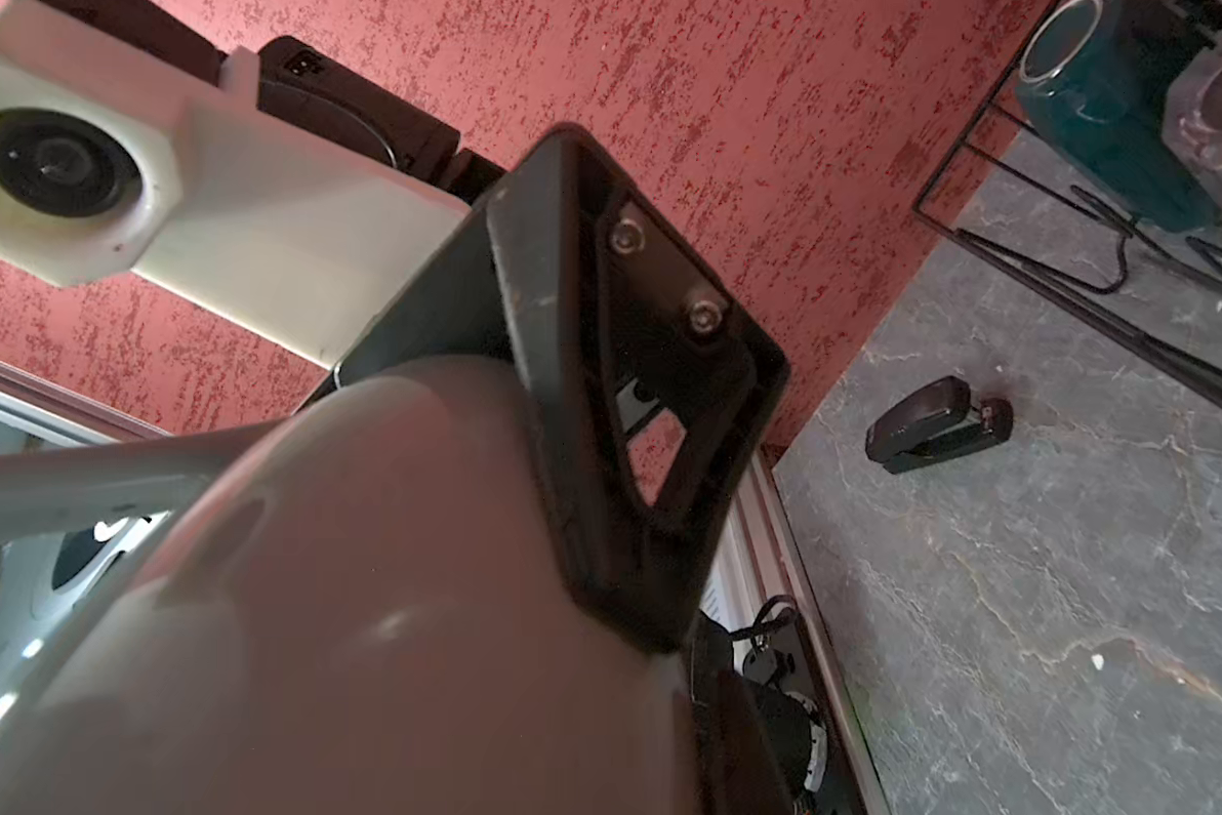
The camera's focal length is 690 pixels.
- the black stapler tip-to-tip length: 4 in
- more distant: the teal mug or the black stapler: The black stapler
